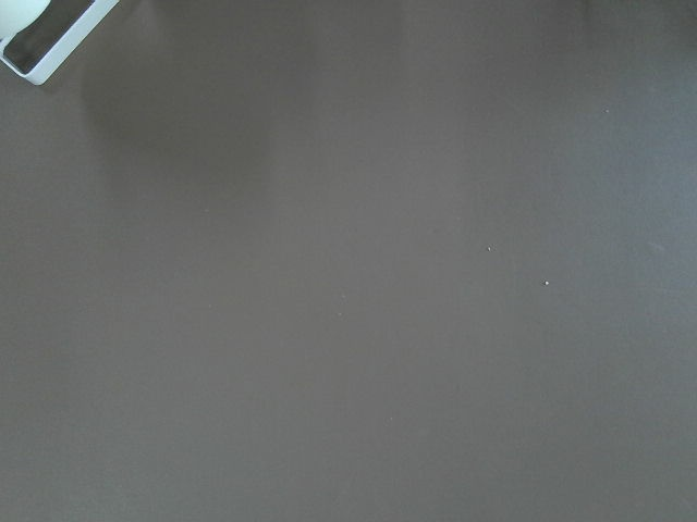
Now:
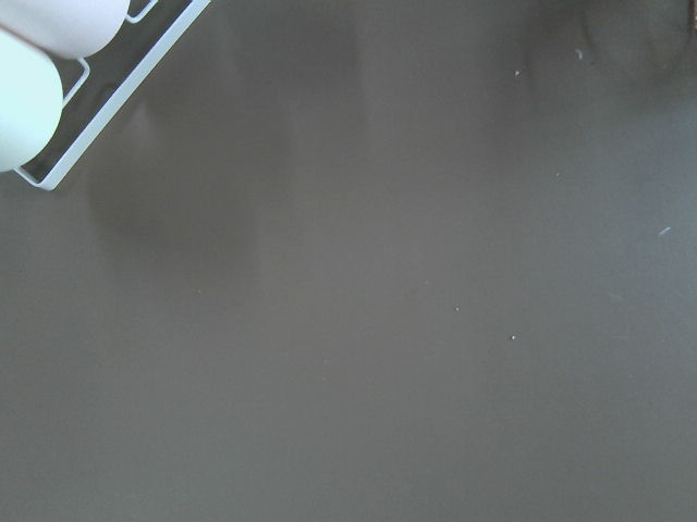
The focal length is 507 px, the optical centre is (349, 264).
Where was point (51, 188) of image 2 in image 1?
[40, 82]
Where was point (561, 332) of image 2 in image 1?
[596, 281]
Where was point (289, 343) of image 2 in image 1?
[304, 275]
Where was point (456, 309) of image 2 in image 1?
[488, 249]
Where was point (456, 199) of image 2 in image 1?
[497, 129]
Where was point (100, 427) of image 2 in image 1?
[89, 356]
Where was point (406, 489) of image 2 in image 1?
[421, 437]
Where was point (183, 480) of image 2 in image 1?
[180, 416]
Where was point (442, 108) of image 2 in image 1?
[489, 26]
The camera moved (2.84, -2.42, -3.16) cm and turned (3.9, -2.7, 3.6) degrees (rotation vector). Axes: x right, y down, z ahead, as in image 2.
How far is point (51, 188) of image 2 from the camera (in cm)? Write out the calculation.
In image 1: (40, 82)
Lens distortion: small
Corrected for the turn = (40, 82) rotated by (-3.9, 2.7, -3.6) degrees = (68, 142)
Shift in y = 142 - 188 = -46 px
Pixels from centre = 142 - 264 = -122 px
Depth = (focal length * move down - pixels from centre * move ahead) / shift = (507 * (-2.42) - (-122) * (-3.16)) / (-46) = (-1226.94 - 385.52) / (-46) = -1612.46 / (-46) = 35.1 cm
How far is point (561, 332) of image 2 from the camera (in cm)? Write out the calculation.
In image 1: (596, 281)
Lens distortion: small
Corrected for the turn = (596, 281) rotated by (-3.9, 2.7, -3.6) degrees = (629, 300)
Shift in x = 629 - 561 = 68 px
Pixels from centre = 629 - 349 = 280 px
Depth = (focal length * move right - pixels from centre * move ahead) / shift = (507 * 2.84 - 280 * (-3.16)) / 68 = (1439.88 - (-884.8)) / 68 = 2324.68 / 68 = 34.2 cm
